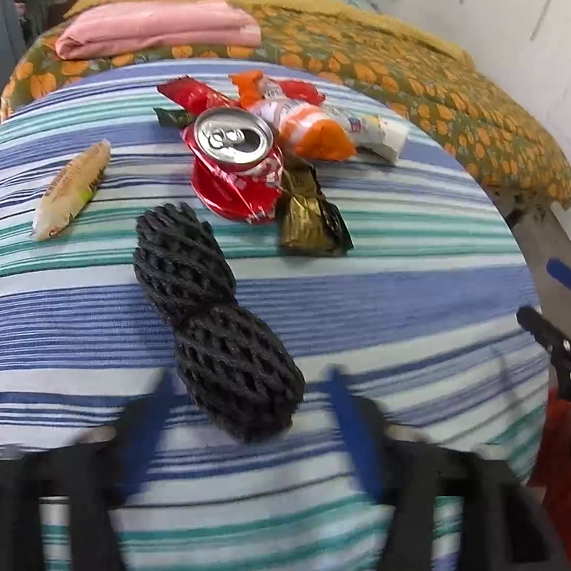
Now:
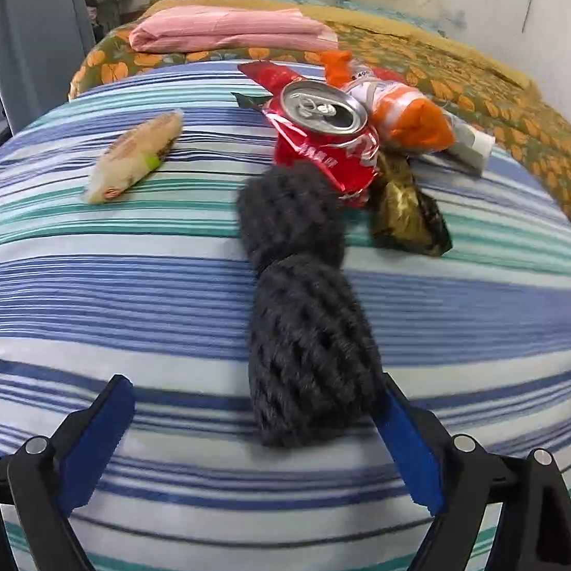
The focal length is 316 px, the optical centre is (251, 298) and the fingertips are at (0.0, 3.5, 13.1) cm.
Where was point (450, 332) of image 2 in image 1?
[351, 322]
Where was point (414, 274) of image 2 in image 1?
[318, 276]
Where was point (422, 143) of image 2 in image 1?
[324, 158]
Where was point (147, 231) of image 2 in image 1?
[91, 263]
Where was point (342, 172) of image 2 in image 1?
[250, 193]
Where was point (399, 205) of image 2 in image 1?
[301, 219]
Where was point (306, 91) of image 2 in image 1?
[218, 117]
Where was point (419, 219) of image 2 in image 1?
[320, 228]
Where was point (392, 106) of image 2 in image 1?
[296, 127]
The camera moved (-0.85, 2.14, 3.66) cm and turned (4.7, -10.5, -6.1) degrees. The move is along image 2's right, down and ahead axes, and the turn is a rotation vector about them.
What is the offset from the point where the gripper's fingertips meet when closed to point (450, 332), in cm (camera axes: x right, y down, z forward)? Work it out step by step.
In image 1: (351, 322)
Lens distortion: too large to triangulate
Estimated depth ≈ 13.7 cm
Right of the camera ≈ 10.1 cm
Down from the camera ≈ 1.7 cm
From the fingertips = (right, down, depth) − fingertips = (10.1, 1.7, 13.7) − (0.0, 3.5, 13.1) = (10.1, -1.8, 0.6) cm
Between the fingers? no
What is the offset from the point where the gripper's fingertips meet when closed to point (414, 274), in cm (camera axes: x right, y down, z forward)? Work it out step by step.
In image 1: (318, 276)
Lens distortion: significant, but it mostly cancels in the depth
With the camera's turn undone = (318, 276) rotated by (-4.7, 10.5, 6.1) degrees = (382, 312)
Parallax in y = 312 − 274 = 38 px
Pixels from centre = 312 − 298 = 14 px
Depth = (focal length × move down − pixels from centre × move ahead) ÷ parallax = (316 × 2.14 − 14 × 3.66) ÷ 38 = (676.24 − 51.24) ÷ 38 = 625 ÷ 38 = 16.4 cm
Right of the camera ≈ 9.3 cm
Down from the camera ≈ -1.3 cm
From the fingertips = (right, down, depth) − fingertips = (9.3, -1.3, 16.4) − (0.0, 3.5, 13.1) = (9.3, -4.8, 3.3) cm
Between the fingers? no
